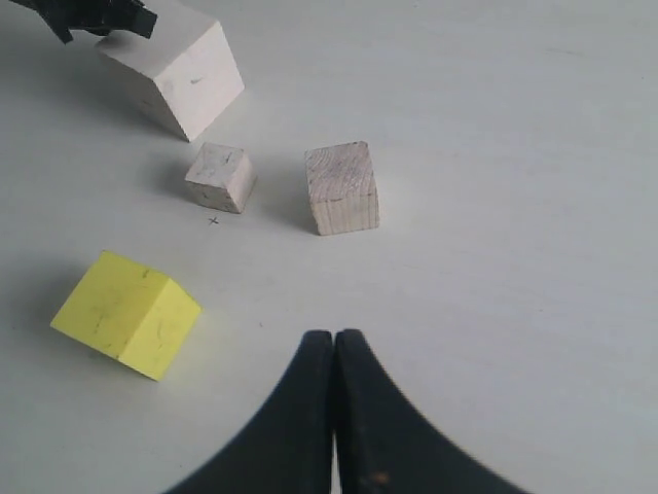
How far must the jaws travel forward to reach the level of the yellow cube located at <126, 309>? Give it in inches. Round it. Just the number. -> 8
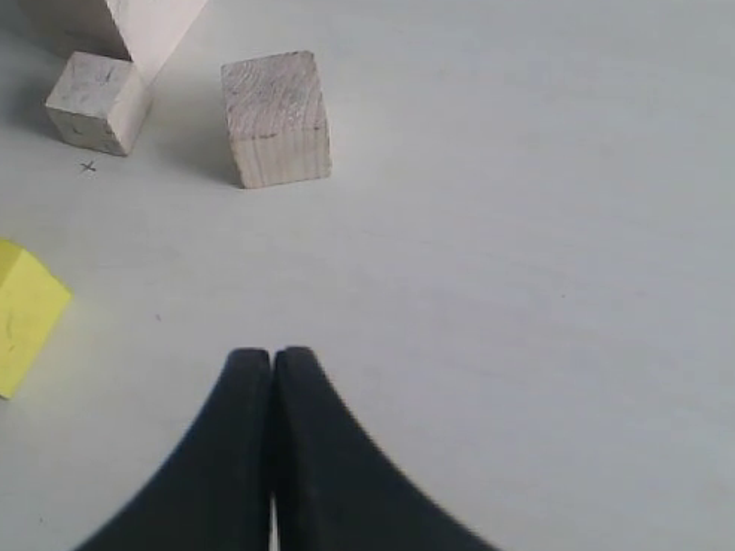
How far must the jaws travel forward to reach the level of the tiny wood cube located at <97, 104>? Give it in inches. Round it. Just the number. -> 11
